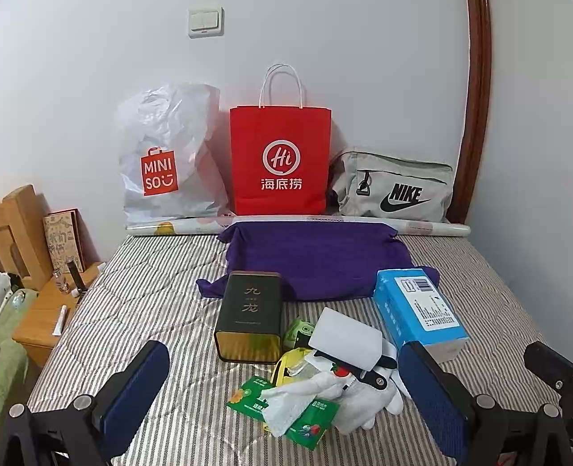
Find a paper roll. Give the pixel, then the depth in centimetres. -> (x=423, y=227), 63.8 centimeters
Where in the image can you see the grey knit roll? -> not in frame
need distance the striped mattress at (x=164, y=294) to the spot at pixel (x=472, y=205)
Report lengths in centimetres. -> 92.6 centimeters
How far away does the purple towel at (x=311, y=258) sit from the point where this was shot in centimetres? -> 53.6 centimeters
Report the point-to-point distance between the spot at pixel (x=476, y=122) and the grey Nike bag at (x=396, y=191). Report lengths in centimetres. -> 42.5 centimeters
